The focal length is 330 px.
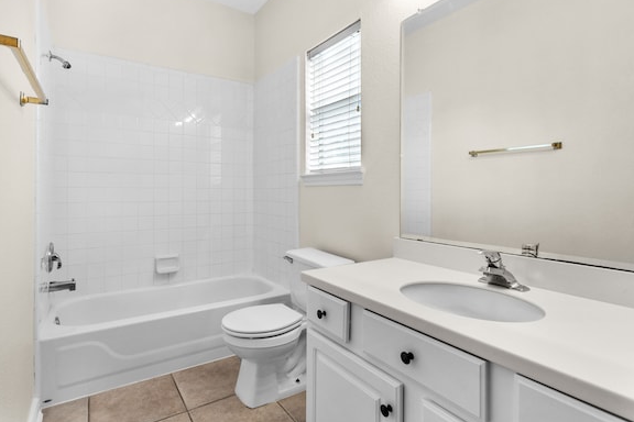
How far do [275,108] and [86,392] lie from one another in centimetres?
227

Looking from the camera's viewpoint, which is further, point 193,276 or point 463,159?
point 193,276

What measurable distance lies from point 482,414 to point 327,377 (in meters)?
0.63

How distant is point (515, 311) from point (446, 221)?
47cm

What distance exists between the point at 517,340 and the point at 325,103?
1823mm

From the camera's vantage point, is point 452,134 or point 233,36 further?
point 233,36

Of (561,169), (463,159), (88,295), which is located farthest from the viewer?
(88,295)

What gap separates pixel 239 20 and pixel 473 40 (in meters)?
2.38

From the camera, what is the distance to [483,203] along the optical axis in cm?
129

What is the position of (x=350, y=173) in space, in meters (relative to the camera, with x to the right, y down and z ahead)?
(0.19, -0.22, 1.93)

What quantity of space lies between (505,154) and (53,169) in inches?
108

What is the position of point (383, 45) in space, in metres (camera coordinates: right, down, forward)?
(0.34, -0.84, 1.68)

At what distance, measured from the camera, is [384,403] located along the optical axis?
39.1 inches

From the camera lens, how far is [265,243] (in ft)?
9.68

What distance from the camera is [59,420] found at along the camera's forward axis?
1.66 m

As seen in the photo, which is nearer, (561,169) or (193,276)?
(561,169)

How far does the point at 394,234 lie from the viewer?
1.67 m

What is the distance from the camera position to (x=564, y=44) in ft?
3.46

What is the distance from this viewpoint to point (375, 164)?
1.77 meters

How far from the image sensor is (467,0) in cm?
132

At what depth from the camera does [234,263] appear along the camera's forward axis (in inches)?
121

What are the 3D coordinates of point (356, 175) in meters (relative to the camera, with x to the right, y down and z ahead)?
(0.22, -0.20, 1.90)

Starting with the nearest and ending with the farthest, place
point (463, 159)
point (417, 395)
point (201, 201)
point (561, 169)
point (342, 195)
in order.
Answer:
point (417, 395) < point (561, 169) < point (463, 159) < point (342, 195) < point (201, 201)
